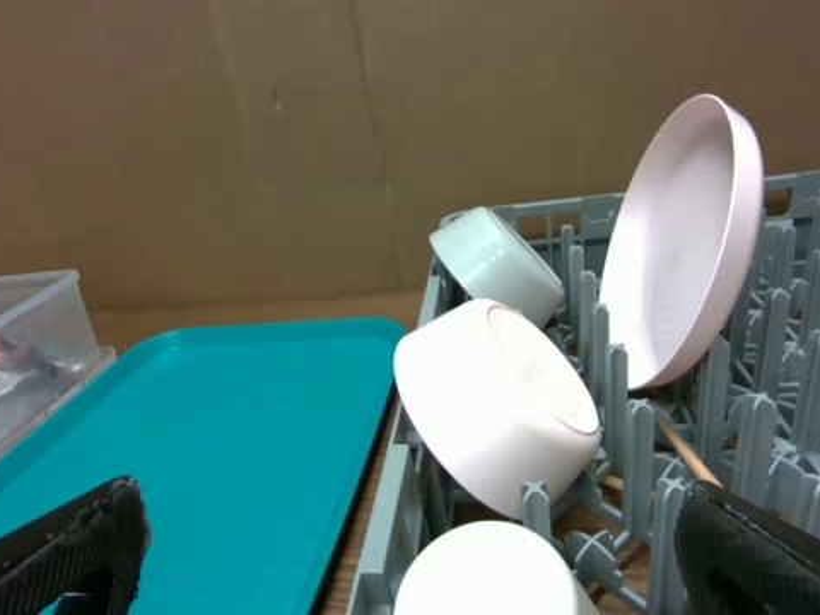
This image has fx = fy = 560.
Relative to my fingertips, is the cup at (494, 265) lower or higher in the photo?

The cup at (494, 265) is higher in the photo.

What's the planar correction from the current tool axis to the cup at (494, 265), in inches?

Shift 2.3 inches to the right and 2.6 inches down.

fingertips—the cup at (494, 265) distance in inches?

12.1 inches from the fingertips.

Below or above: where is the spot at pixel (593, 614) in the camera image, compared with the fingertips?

The spot at pixel (593, 614) appears below the fingertips in the camera image.

